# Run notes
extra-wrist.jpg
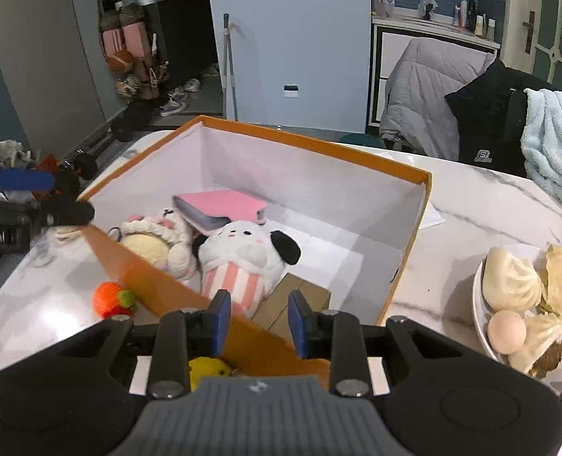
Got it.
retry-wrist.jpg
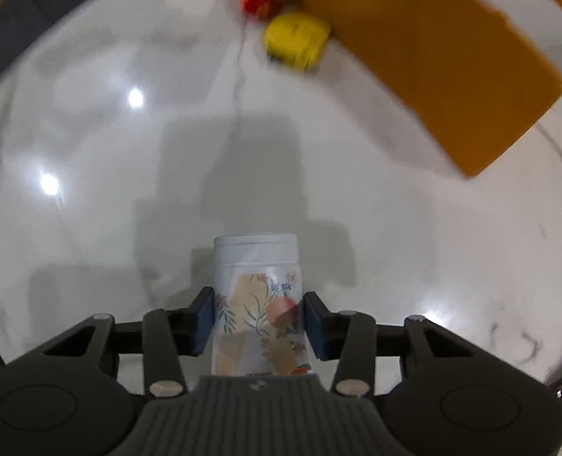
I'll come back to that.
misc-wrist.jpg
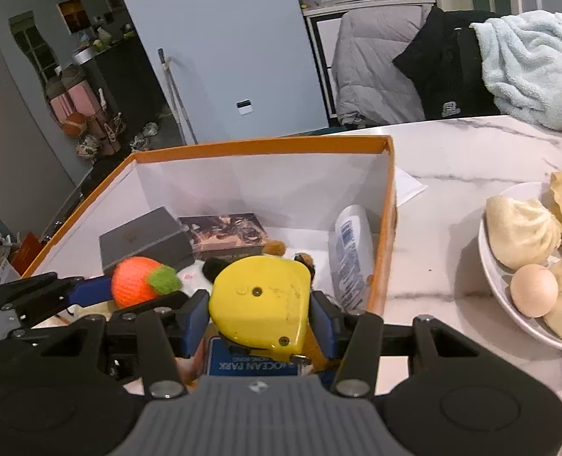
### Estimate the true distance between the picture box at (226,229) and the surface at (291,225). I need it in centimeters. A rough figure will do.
Somewhere around 7 cm.

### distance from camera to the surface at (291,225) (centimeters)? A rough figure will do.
It's about 35 cm away.

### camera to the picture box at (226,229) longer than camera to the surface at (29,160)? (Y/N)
N.

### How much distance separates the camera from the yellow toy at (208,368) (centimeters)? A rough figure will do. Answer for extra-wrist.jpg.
I'd say 26 cm.

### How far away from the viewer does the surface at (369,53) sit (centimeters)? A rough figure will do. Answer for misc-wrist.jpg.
73 cm.

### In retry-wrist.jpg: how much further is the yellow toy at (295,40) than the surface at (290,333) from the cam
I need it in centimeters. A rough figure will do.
My estimate is 10 cm.

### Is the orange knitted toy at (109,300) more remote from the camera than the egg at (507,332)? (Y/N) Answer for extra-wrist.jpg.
Y.

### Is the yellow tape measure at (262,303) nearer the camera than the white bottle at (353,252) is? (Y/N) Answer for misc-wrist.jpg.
Y.

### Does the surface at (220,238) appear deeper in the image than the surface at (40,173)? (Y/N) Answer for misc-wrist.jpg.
N.

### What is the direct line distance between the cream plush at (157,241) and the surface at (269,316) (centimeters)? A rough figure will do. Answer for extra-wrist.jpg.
About 14 cm, straight-line.

